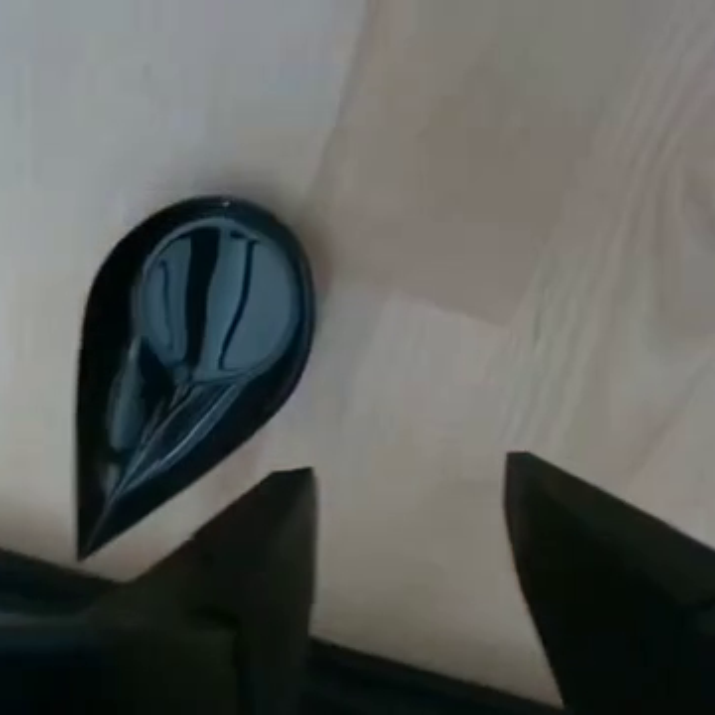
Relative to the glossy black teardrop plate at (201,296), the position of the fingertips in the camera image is lower.
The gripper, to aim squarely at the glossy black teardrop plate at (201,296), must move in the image up.
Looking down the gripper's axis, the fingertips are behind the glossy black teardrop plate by 2 inches.
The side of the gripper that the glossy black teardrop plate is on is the left.
